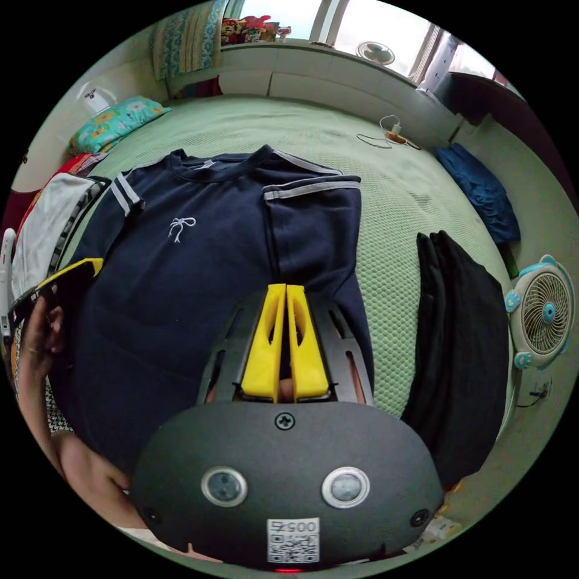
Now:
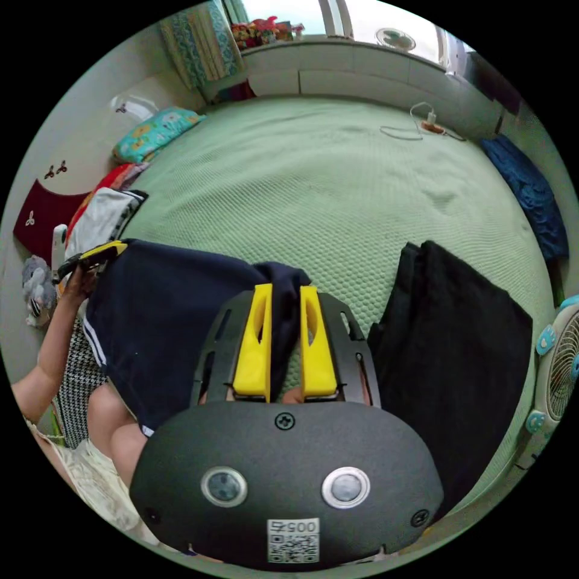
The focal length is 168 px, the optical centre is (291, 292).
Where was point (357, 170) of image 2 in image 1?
[356, 170]
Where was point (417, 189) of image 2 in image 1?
[404, 191]
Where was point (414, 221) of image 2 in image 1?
[412, 217]
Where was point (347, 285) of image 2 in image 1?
[391, 269]
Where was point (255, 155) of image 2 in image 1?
[248, 143]
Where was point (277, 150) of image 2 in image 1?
[271, 141]
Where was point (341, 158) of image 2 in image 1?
[338, 158]
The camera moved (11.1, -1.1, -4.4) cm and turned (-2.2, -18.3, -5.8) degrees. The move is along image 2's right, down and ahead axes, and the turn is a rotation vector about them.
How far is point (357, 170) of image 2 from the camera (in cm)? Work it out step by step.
Match in image 1: (356, 170)
Lens distortion: too large to triangulate
Estimated depth ≈ 24.7 cm
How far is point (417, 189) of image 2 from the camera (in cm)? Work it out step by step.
Match in image 1: (404, 191)
Lens distortion: too large to triangulate
Estimated depth ≈ 21.9 cm
